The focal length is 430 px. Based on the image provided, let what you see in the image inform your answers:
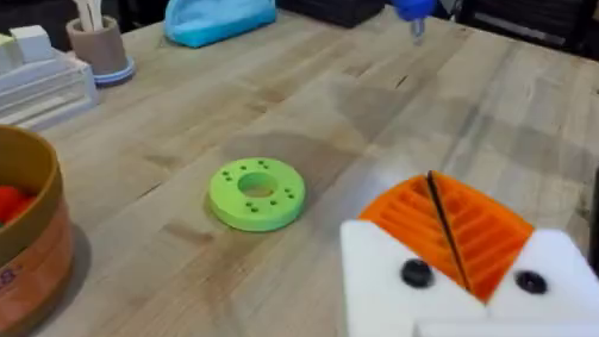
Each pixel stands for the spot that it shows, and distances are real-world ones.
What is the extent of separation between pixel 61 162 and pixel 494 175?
45.8 cm

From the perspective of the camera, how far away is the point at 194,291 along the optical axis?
33.4 centimetres

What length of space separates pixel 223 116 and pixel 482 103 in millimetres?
369

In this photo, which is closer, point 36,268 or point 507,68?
point 36,268

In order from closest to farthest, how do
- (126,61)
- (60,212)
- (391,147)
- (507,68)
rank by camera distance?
(60,212) → (391,147) → (126,61) → (507,68)

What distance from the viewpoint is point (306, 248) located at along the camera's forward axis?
375 mm

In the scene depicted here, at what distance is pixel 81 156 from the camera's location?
1.484 ft

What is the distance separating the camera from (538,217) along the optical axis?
42.9cm

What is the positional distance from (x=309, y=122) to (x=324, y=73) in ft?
0.47

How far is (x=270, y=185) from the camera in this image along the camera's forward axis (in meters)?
0.42

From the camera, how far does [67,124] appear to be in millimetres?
497

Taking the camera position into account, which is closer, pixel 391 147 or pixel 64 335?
pixel 64 335

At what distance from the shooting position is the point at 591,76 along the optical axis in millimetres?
725

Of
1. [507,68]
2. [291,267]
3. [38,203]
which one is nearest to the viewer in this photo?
[38,203]

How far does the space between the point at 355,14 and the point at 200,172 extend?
50.3 centimetres

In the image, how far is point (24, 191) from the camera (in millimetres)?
339

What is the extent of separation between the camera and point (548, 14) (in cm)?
156.3

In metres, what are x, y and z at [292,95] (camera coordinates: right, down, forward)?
(-0.009, -0.098, 0.587)

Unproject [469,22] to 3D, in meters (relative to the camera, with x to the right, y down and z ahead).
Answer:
(0.690, -0.593, 1.728)

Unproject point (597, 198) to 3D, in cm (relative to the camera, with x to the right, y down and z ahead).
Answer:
(31.4, 3.1, 44.3)

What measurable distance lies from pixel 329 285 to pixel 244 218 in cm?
9.2

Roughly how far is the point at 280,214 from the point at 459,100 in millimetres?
368

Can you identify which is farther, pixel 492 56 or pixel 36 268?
pixel 492 56
